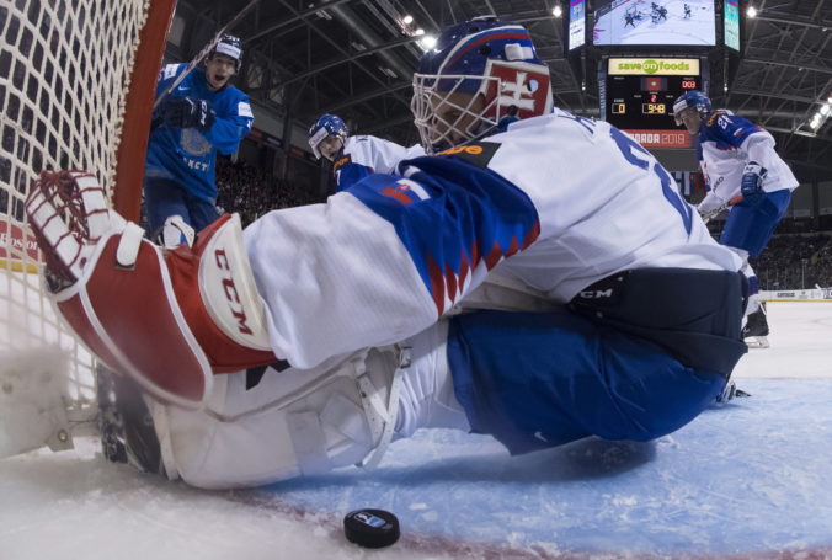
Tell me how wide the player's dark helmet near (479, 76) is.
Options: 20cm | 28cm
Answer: 28cm
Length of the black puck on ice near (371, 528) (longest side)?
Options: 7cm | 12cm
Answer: 7cm
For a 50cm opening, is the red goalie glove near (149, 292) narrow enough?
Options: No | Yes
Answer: Yes
